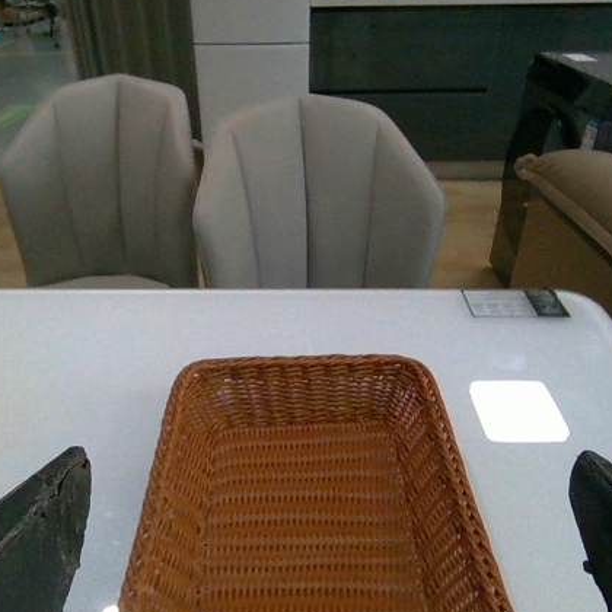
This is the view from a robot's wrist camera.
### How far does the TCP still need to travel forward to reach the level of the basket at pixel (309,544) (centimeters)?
24.2 centimetres

